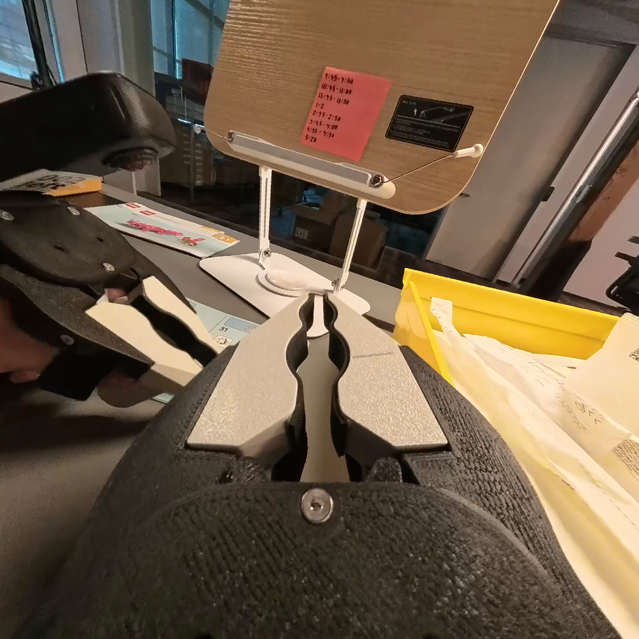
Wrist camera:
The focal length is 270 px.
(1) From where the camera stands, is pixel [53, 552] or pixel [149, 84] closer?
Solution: pixel [53, 552]
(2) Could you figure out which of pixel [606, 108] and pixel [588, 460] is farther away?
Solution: pixel [606, 108]
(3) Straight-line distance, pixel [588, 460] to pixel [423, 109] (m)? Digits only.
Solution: 0.30
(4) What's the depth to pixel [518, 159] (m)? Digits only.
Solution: 3.04
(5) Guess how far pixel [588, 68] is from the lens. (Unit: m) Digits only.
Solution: 2.61
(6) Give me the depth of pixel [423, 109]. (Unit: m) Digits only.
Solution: 0.26
